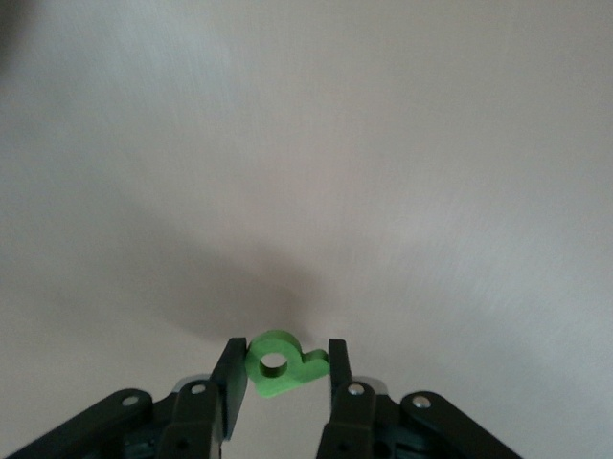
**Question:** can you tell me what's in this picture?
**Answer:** a black two-fingered gripper is holding a small green piece with a round hole in it, in front of a plain greyish surface.

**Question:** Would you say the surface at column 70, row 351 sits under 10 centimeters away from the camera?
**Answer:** No

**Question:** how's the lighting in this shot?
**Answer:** soft and a bit dim, with blurry shadows

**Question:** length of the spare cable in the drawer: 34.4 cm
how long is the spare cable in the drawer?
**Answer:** 34.4 cm

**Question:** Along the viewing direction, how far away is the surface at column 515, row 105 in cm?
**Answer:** 17.2 centimeters

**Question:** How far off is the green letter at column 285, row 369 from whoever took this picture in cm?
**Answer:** 15.0 centimeters

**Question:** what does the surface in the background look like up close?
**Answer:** it's a smooth greyish surface with faint fine streaks, a bit like brushed metal.

